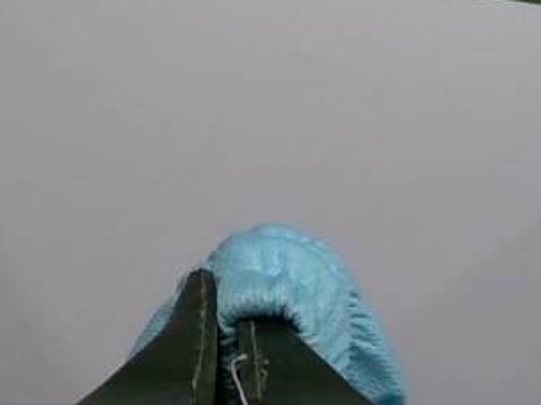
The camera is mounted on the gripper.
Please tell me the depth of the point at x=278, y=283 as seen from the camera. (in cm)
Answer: about 12.6 cm
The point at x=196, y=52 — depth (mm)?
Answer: about 702 mm
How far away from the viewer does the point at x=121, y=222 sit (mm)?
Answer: about 728 mm
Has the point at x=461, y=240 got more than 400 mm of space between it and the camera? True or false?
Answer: true
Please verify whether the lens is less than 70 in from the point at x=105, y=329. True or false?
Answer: true
